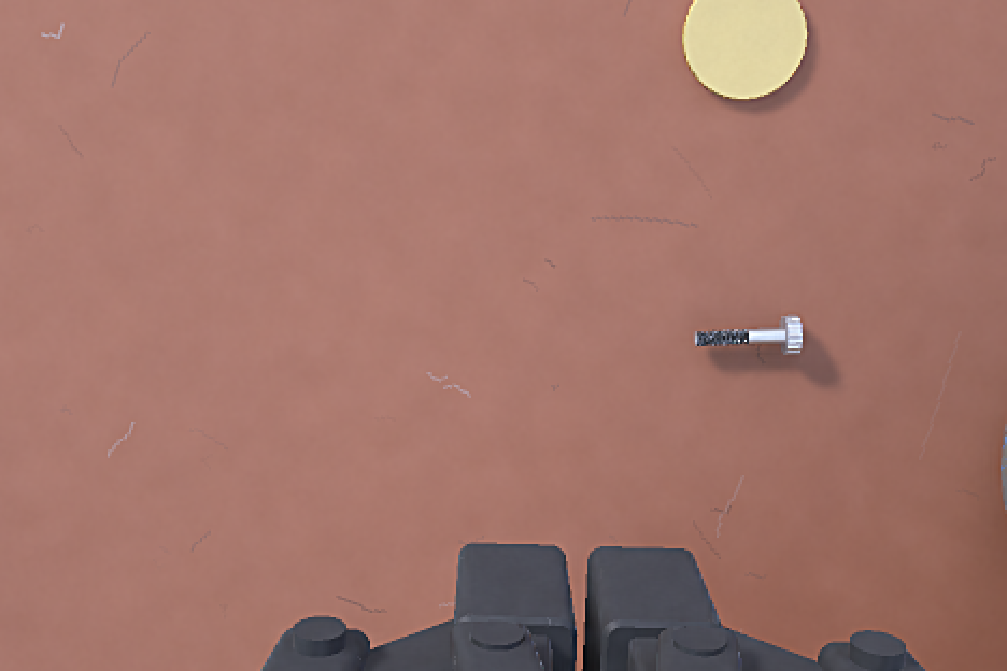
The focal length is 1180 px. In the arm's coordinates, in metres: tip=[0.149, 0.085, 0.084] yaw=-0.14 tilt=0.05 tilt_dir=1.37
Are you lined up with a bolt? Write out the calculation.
Bolt: at (779, 334)
Where the gripper would land: (536, 414)
Gap right in the picture: about 0.043 m
Gap up in the picture: about 0.017 m
Picture right, in the arm's axes = (cos(yaw), sin(yaw)) = (cos(-0.14), sin(-0.14)) = (0.990, -0.140)
Picture up, in the arm's axes = (-sin(yaw), cos(yaw)) = (0.140, 0.990)
Move = gap right * picture right + gap up * picture up = 0.043 * (0.990, -0.140) + 0.017 * (0.140, 0.990) = (0.045, 0.011) m
New position = tip + move = (0.149, 0.085) + (0.045, 0.011) = (0.194, 0.096) m
Distance to move = sqrt(0.045^2 + 0.011^2) = 0.046 m
Lined up (within 0.02 m)? 0.046 >= 0.02, so no
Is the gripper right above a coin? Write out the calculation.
Coin: at (745, 37)
Where the gripper would land: (536, 414)
Gap right in the picture: about 0.035 m
Gap up in the picture: about 0.070 m
Picture right, in the arm's axes = (cos(yaw), sin(yaw)) = (cos(-0.14), sin(-0.14)) = (0.990, -0.140)
Picture up, in the arm's axes = (-sin(yaw), cos(yaw)) = (0.140, 0.990)
Move = gap right * picture right + gap up * picture up = 0.035 * (0.990, -0.140) + 0.070 * (0.140, 0.990) = (0.044, 0.064) m
New position = tip + move = (0.149, 0.085) + (0.044, 0.064) = (0.193, 0.149) m
Distance to move = sqrt(0.044^2 + 0.064^2) = 0.078 m
Lined up (within 0.02 m)? 0.078 >= 0.02, so no
